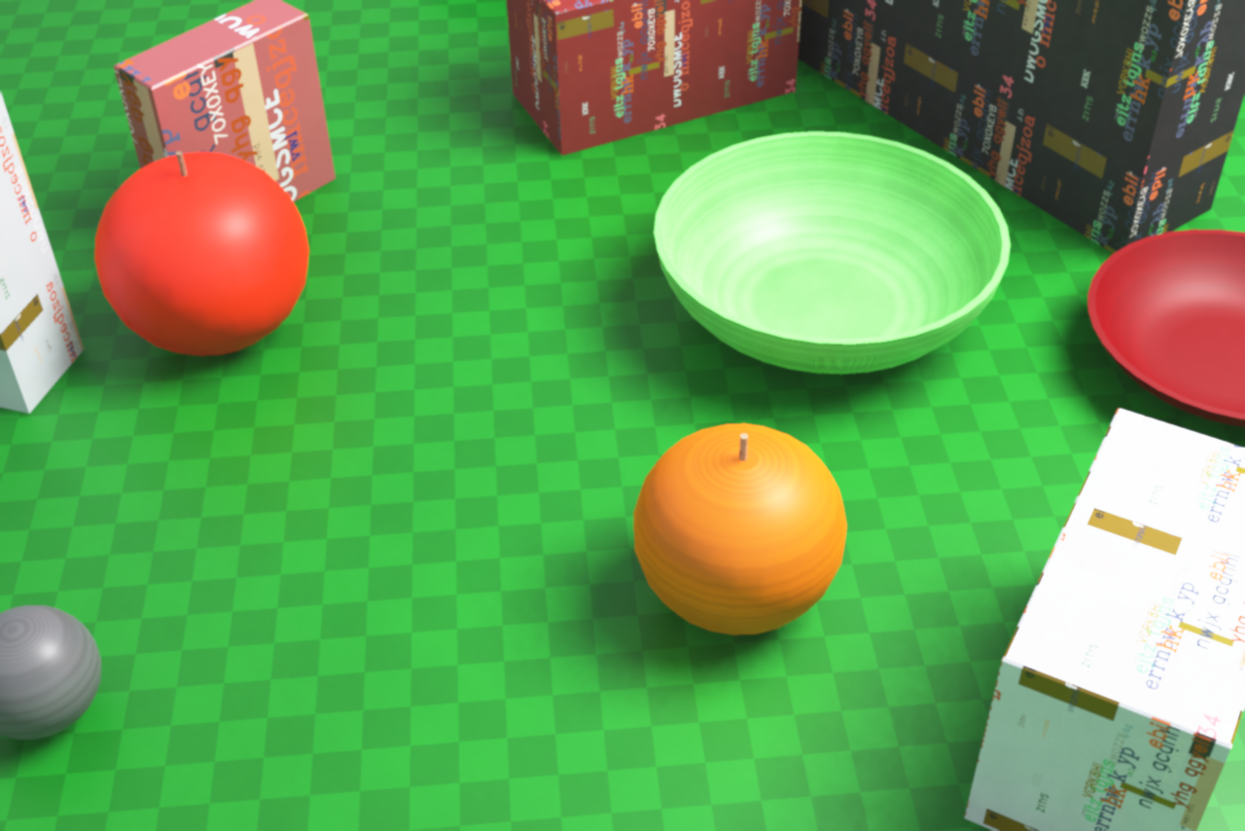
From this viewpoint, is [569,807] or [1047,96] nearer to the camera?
[569,807]

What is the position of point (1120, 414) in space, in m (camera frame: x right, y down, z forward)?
(0.159, 0.000, 0.509)

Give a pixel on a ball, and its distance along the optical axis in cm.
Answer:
(45, 671), 49.4 cm

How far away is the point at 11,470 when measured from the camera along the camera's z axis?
610mm

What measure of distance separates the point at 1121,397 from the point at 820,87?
9.99 inches

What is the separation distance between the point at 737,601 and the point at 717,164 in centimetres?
24.3

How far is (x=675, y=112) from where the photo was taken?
2.539 feet

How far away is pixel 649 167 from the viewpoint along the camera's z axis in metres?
0.75

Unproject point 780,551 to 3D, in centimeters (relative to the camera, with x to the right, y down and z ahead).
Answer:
(5.0, 4.3, 50.4)

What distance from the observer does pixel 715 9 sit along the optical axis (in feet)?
2.45

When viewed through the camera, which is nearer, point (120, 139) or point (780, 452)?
point (780, 452)

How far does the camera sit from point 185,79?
2.157 feet

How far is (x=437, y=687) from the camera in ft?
1.75

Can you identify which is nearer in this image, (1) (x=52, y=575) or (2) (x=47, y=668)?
(2) (x=47, y=668)

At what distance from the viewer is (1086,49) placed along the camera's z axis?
661mm

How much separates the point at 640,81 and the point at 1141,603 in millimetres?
394

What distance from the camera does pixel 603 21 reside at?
723 millimetres

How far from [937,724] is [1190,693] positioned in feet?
0.35
